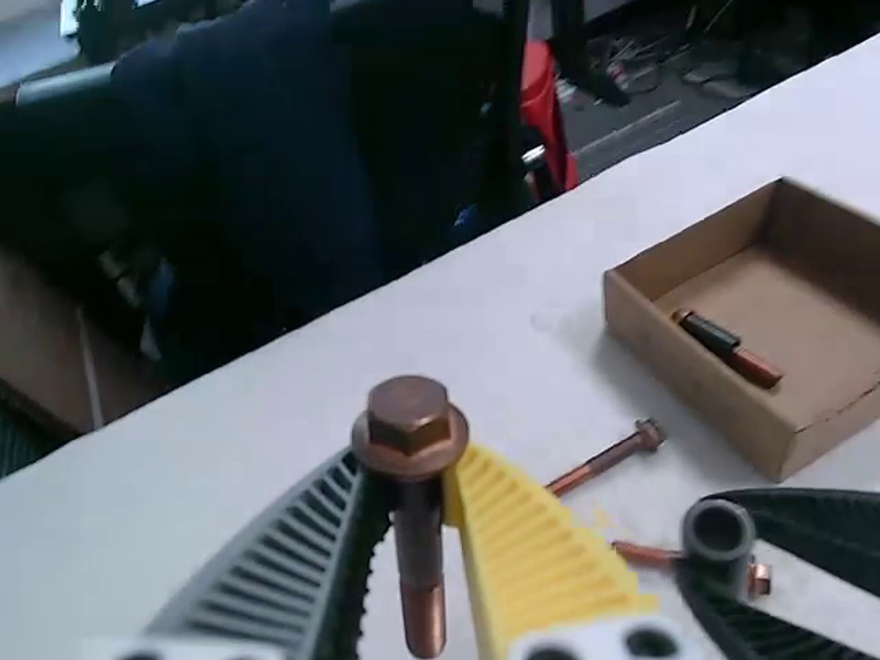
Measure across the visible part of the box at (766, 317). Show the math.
True span ≈ 16.6 cm
Opposite edges: (710, 216), (837, 444)
Apparent span = √((837 − 710)² + (444 − 216)²) = 261 px
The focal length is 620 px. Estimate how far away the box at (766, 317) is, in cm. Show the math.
Depth = focal length × true span / apparent span = 620 × 16.6 / 261 = 39.4 cm
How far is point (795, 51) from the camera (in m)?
2.15
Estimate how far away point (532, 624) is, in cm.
7.9
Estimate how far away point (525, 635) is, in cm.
7.6
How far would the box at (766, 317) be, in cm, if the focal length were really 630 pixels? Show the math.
Depth = focal length × true span / apparent span = 630 × 16.6 / 261 = 40.1 cm
